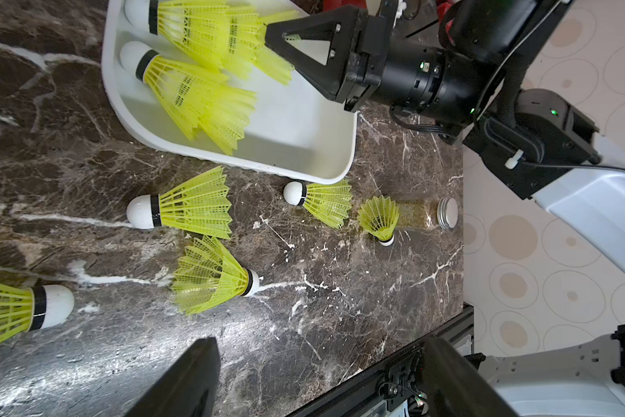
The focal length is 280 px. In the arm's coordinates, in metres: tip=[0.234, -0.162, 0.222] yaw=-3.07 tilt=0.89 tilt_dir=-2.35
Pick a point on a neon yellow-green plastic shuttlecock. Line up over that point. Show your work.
Neon yellow-green plastic shuttlecock: pixel (377, 216)
Going straight down, the gripper lands at: (158, 264)
Gap right in the picture ≈ 0.295 m
Gap up in the picture ≈ 0.037 m
Picture right, in the arm's axes = (cos(yaw), sin(yaw)) = (cos(-3.07), sin(-3.07)) = (-0.997, -0.072)
Picture up, in the arm's axes = (-sin(yaw), cos(yaw)) = (0.072, -0.997)
Move = gap right × picture right + gap up × picture up = 0.295 × (-0.997, -0.072) + 0.037 × (0.072, -0.997) = (-0.291, -0.058) m
Goal = tip + move = (0.234, -0.162) + (-0.291, -0.058) = (-0.057, -0.220) m
Distance to move = √((-0.291)² + (-0.058)²) = 0.297 m
Lined up before moving (within 0.02 m)? 0.297 ≥ 0.02, so no
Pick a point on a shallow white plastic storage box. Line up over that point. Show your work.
Shallow white plastic storage box: pixel (297, 143)
Going straight down, the gripper lands at: (158, 264)
Gap right in the picture ≈ 0.153 m
Gap up in the picture ≈ 0.126 m
Picture right, in the arm's axes = (cos(yaw), sin(yaw)) = (cos(-3.07), sin(-3.07)) = (-0.997, -0.072)
Picture up, in the arm's axes = (-sin(yaw), cos(yaw)) = (0.072, -0.997)
Move = gap right × picture right + gap up × picture up = 0.153 × (-0.997, -0.072) + 0.126 × (0.072, -0.997) = (-0.143, -0.137) m
Goal = tip + move = (0.234, -0.162) + (-0.143, -0.137) = (0.091, -0.299) m
Distance to move = √((-0.143)² + (-0.137)²) = 0.198 m
Lined up before moving (within 0.02 m)? 0.198 ≥ 0.02, so no
